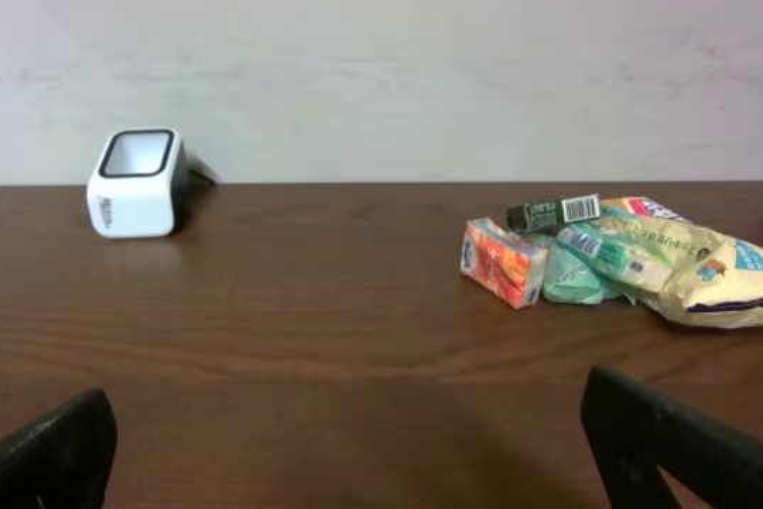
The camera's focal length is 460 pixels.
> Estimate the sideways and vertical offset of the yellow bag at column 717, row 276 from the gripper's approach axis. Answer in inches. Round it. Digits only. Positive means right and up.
10, -3
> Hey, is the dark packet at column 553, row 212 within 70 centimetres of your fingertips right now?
yes
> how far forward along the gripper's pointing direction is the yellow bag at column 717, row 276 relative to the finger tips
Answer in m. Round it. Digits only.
0.20
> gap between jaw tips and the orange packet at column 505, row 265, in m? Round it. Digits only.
0.31
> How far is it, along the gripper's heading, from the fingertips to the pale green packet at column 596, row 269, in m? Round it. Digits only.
0.25
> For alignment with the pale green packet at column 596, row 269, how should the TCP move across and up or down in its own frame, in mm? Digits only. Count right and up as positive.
205, -91
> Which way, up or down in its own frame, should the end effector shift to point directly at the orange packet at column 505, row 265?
down
